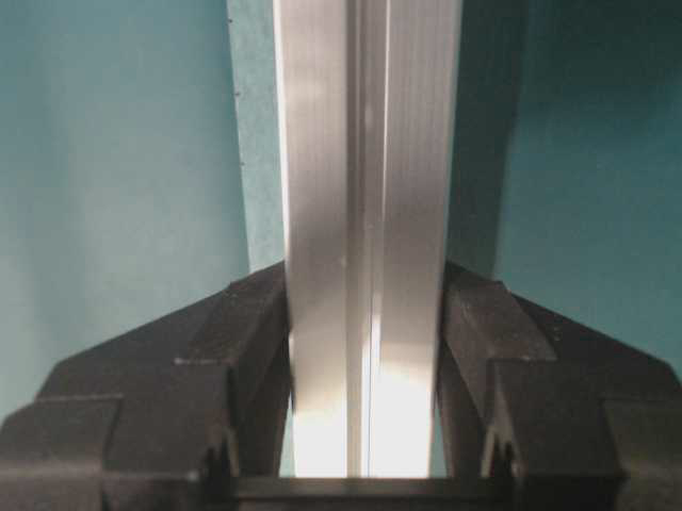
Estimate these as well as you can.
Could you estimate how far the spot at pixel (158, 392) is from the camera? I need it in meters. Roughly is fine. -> 0.08 meters
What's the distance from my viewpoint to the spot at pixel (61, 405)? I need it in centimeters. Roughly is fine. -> 8 centimeters
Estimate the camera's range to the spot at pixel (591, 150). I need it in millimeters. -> 191 millimeters
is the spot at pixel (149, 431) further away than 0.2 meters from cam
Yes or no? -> No
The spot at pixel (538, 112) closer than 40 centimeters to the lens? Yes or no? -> Yes
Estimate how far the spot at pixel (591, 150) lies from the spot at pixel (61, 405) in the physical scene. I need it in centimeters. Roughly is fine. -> 16 centimeters
